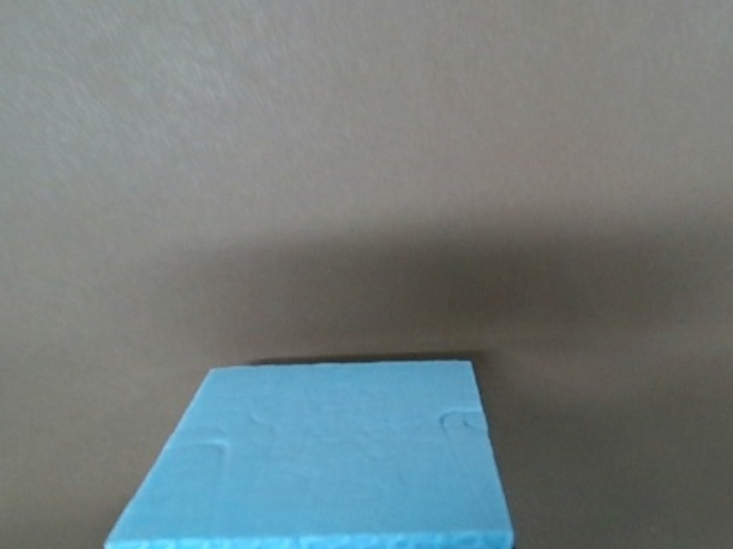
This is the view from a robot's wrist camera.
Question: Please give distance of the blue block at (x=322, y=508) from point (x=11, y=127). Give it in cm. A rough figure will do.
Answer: 12 cm

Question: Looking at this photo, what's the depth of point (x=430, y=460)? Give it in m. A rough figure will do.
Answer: 0.12 m

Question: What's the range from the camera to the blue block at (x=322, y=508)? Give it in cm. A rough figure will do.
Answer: 11 cm

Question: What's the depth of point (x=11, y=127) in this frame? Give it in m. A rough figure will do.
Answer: 0.16 m

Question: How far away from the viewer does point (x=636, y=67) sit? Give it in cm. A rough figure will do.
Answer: 16 cm

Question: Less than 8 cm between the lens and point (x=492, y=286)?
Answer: nope

